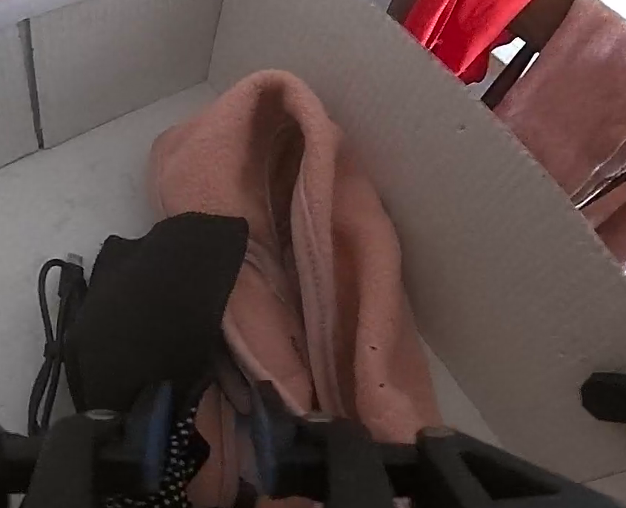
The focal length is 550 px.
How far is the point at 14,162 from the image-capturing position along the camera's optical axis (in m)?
0.228

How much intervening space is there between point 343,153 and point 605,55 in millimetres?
366

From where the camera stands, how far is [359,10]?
0.191 m

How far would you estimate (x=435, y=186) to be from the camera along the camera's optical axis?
202 millimetres

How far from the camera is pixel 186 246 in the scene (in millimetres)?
164

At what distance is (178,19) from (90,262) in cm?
11.6

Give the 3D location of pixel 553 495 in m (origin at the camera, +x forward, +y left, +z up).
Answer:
(0.070, -0.037, -0.034)

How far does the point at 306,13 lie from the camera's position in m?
0.210

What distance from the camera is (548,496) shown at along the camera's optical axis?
0.077 m

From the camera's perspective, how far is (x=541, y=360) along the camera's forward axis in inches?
7.61

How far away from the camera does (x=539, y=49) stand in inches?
19.01

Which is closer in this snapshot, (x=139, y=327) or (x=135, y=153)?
(x=139, y=327)

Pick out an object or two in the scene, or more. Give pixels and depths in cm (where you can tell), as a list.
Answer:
- black glove [158,294]: 15.9 cm
- pink fleece garment [337,278]: 20.0 cm
- black cable [54,322]

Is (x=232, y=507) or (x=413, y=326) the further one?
(x=413, y=326)

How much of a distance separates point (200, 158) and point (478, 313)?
12.2cm

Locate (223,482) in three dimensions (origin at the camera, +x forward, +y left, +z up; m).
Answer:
(0.172, 0.028, -0.076)

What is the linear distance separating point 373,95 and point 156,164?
0.293 feet

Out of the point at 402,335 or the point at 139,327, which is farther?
the point at 402,335
